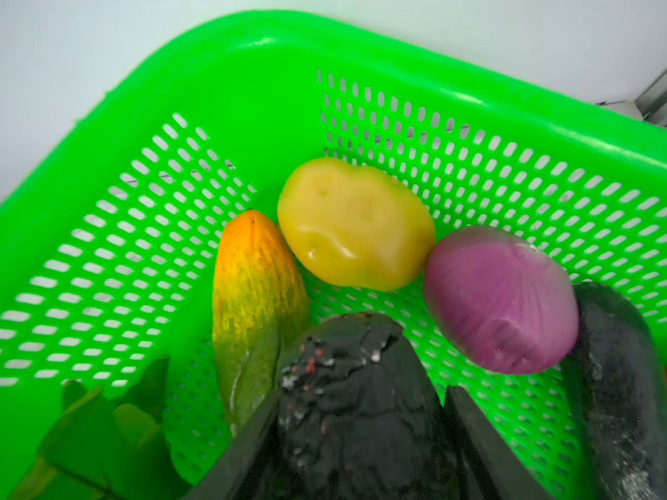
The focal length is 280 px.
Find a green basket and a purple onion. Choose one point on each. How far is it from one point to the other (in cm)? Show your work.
Green basket: at (266, 91), depth ≈ 16.6 cm
Purple onion: at (498, 290), depth ≈ 12.7 cm
Gap across the image ≈ 15.8 cm
Depth gap = 16.6 - 12.7 = 3.9 cm
Straight-line distance = √(gap across the image² + depth gap²) = √(15.8² + 3.9²) = 16.3 cm
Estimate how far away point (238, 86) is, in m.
0.160
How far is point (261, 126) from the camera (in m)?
0.177
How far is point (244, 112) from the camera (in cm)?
16.9
